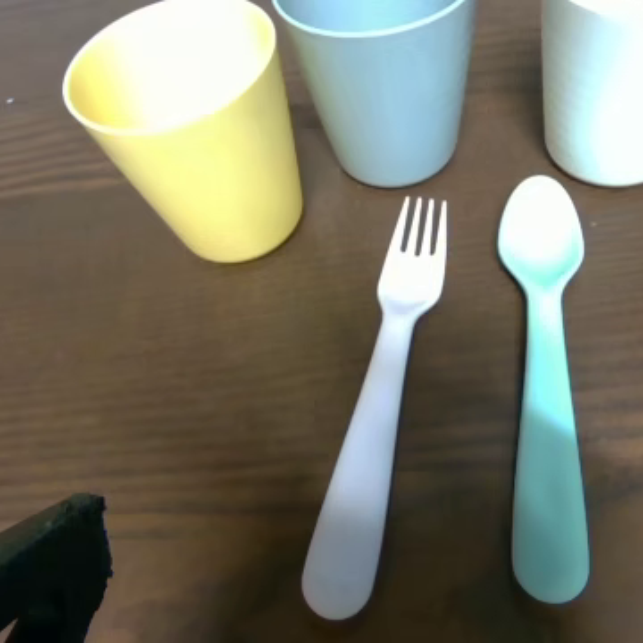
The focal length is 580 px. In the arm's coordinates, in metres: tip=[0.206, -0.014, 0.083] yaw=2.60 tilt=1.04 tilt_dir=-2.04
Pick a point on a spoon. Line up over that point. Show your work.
Spoon: at (540, 229)
Going straight down, the gripper lands at: (409, 608)
Error right in the picture ≈ 0.059 m
Error up in the picture ≈ 0.139 m
Picture right, in the arm's axes = (cos(yaw), sin(yaw)) = (cos(2.60), sin(2.60)) = (-0.857, 0.516)
Picture up, in the arm's axes = (-sin(yaw), cos(yaw)) = (-0.516, -0.857)
Move = error right · picture right + error up · picture up = 0.059 · (-0.857, 0.516) + 0.139 · (-0.516, -0.857) = (-0.122, -0.089) m
New position = tip + move = (0.206, -0.014) + (-0.122, -0.089) = (0.084, -0.103) m
Length of the move = √((-0.122)² + (-0.089)²) = 0.151 m
Lined up to begin with (within 0.02 m)? 0.151 ≥ 0.02, so no
